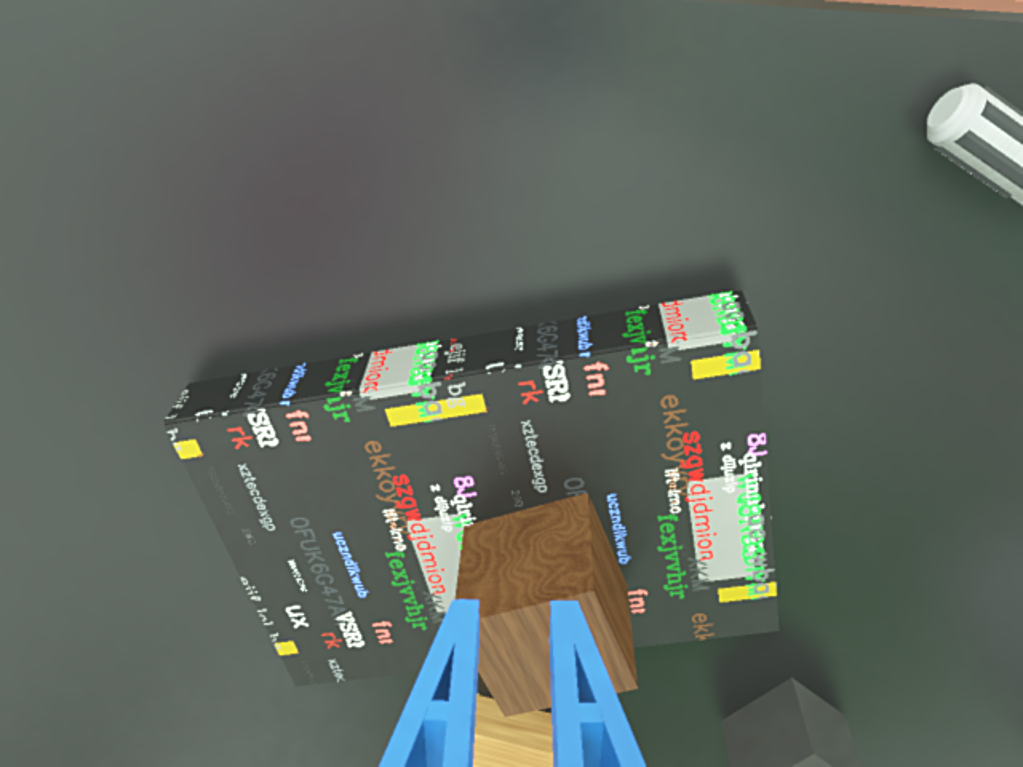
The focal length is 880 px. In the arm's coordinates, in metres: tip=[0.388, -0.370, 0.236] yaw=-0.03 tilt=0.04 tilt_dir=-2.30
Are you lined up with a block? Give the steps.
Block: pixel (512, 737)
Spot straight below the gripper: (532, 204)
Gap right in the picture ≈ -0.004 m
Gap up in the picture ≈ -0.232 m
Picture right, in the arm's axes = (cos(yaw), sin(yaw)) = (cos(-0.03), sin(-0.03)) = (1.000, -0.030)
Picture up, in the arm's axes = (-sin(yaw), cos(yaw)) = (0.030, 1.000)
Move = gap right × picture right + gap up × picture up = -0.004 × (1.000, -0.030) + (-0.232) × (0.030, 1.000) = (-0.011, -0.232) m
Goal = tip + move = (0.388, -0.370) + (-0.011, -0.232) = (0.377, -0.602) m
Length of the move = √((-0.011)² + (-0.232)²) = 0.232 m
Lined up (within 0.02 m)? 0.232 ≥ 0.02, so no
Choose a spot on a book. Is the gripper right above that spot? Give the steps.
Book: pixel (478, 440)
Spot straight below the gripper: (532, 204)
Gap right in the picture ≈ -0.016 m
Gap up in the picture ≈ -0.072 m
Picture right, in the arm's axes = (cos(yaw), sin(yaw)) = (cos(-0.03), sin(-0.03)) = (1.000, -0.030)
Picture up, in the arm's axes = (-sin(yaw), cos(yaw)) = (0.030, 1.000)
Move = gap right × picture right + gap up × picture up = -0.016 × (1.000, -0.030) + (-0.072) × (0.030, 1.000) = (-0.018, -0.072) m
Goal = tip + move = (0.388, -0.370) + (-0.018, -0.072) = (0.370, -0.442) m
Length of the move = √((-0.018)² + (-0.072)²) = 0.074 m
Lined up (within 0.02 m)? 0.074 ≥ 0.02, so no
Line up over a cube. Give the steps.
Cube: pixel (525, 587)
Spot straight below the gripper: (532, 204)
Gap right in the picture ≈ 0.001 m
Gap up in the picture ≈ -0.100 m
Picture right, in the arm's axes = (cos(yaw), sin(yaw)) = (cos(-0.03), sin(-0.03)) = (1.000, -0.030)
Picture up, in the arm's axes = (-sin(yaw), cos(yaw)) = (0.030, 1.000)
Move = gap right × picture right + gap up × picture up = 0.001 × (1.000, -0.030) + (-0.100) × (0.030, 1.000) = (-0.002, -0.100) m
Goal = tip + move = (0.388, -0.370) + (-0.002, -0.100) = (0.386, -0.470) m
Length of the move = √((-0.002)² + (-0.100)²) = 0.100 m
Lined up already (within 0.02 m)? 0.100 ≥ 0.02, so no
